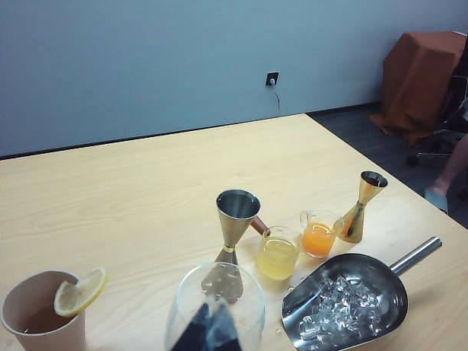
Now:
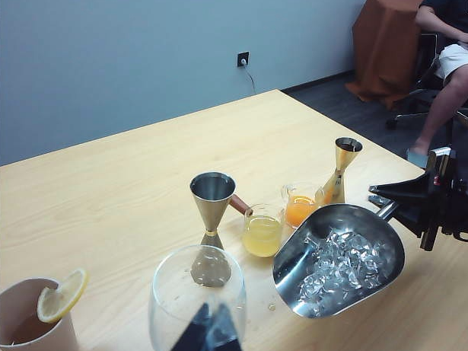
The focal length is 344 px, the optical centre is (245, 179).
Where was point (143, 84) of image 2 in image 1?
[173, 92]
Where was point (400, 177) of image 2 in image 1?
[419, 217]
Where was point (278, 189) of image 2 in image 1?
[297, 213]
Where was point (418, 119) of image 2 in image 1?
[440, 159]
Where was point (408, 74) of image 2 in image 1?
[434, 113]
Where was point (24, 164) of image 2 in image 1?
[55, 156]
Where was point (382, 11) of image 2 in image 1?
[415, 49]
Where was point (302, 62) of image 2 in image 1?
[330, 89]
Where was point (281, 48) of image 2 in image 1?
[310, 72]
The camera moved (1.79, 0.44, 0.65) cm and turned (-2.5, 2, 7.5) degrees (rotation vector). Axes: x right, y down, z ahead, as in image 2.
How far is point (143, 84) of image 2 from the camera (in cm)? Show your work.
Same point in image 1: (173, 92)
Lens distortion: small
Without the rotation = (173, 92) rotated by (2.5, -2, -7.5) degrees = (147, 86)
Disparity in x = 147 − 143 = 4 px, too small to triangulate
Depth ≈ 193.5 cm
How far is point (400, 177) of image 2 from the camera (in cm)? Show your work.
Same point in image 1: (419, 217)
Lens distortion: small
Without the rotation = (419, 217) rotated by (2.5, -2, -7.5) degrees = (406, 180)
Disparity in x = 406 − 400 = 6 px, too small to triangulate
Depth ≈ 70.6 cm
